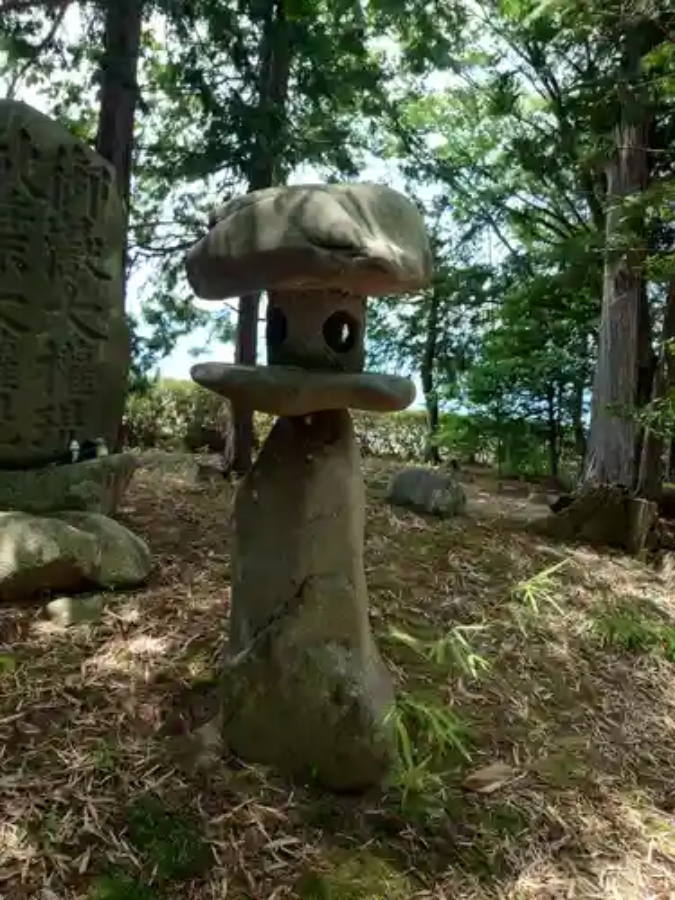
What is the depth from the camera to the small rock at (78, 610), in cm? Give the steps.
Edge pixels: (46, 614), (104, 604)
Real span across the view: about 23.3 cm
Span in pixels = sqrt((104 - 46)^2 + (614 - 604)^2) = 59 px
Focal length: about 800 px
Distance = focal length * real span / span in pixels = 800 * 23.3 / 59 = 315.9 cm
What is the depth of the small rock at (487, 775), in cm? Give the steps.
Edge pixels: (469, 790), (514, 767)
Real span across the view: about 16.8 cm
Span in pixels = sqrt((514 - 469)^2 + (790 - 767)^2) = 51 px
Distance = focal length * real span / span in pixels = 800 * 16.8 / 51 = 263.5 cm
